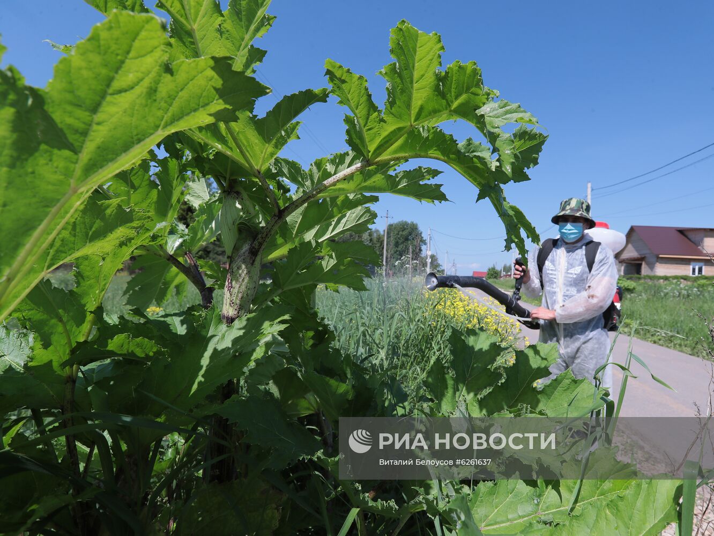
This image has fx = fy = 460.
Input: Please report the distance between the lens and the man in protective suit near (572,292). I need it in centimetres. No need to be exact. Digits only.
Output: 335
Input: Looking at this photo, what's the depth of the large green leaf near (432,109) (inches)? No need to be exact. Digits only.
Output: 47
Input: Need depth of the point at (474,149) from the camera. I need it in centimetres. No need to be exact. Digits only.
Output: 118
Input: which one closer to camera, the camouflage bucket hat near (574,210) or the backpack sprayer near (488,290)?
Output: backpack sprayer
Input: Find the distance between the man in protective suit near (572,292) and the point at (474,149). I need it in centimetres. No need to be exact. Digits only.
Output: 256
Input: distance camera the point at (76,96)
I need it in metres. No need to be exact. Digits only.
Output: 0.91
